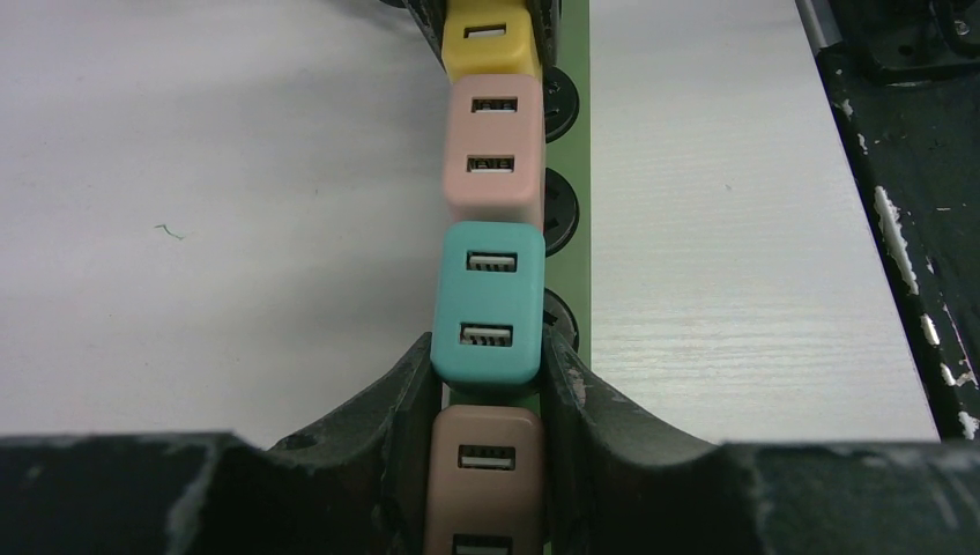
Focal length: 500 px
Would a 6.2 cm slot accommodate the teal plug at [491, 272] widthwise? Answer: Yep.
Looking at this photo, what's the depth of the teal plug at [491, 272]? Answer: About 11.9 cm.
